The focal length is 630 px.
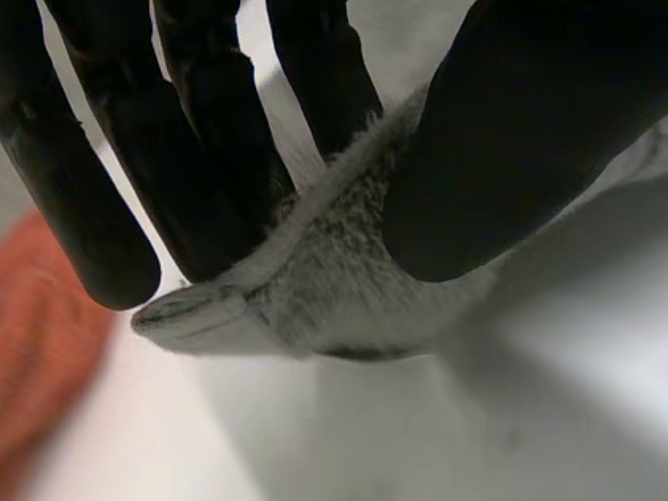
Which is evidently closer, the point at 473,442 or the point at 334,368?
the point at 473,442

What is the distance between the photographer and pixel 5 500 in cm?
27.5

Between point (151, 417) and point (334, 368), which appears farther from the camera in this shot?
point (151, 417)

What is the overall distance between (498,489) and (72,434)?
20.9 centimetres

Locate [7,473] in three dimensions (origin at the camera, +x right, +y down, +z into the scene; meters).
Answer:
(-0.154, 0.105, 0.275)

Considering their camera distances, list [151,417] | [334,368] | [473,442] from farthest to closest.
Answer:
[151,417] → [334,368] → [473,442]

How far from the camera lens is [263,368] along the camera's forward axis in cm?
25.2

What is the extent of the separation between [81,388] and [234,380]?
10.1 cm

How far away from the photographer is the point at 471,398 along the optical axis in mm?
195

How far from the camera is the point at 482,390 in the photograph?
194mm

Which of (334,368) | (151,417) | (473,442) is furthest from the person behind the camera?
(151,417)

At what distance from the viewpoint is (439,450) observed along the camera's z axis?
0.19 meters

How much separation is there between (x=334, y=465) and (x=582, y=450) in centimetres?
7.8

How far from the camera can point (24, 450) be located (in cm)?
28.6

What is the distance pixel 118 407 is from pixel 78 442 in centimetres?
2.5

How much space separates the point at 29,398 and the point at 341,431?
0.505 ft

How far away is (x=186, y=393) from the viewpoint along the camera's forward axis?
0.879 feet

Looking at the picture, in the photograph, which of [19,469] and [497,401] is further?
[19,469]

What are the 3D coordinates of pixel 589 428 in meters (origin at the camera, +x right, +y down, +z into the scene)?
(0.069, 0.049, 0.172)

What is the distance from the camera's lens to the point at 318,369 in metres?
0.23

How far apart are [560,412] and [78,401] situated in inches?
9.17

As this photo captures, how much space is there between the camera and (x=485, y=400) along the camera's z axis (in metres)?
0.19

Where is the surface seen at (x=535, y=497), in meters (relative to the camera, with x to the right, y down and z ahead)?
(0.054, 0.067, 0.169)
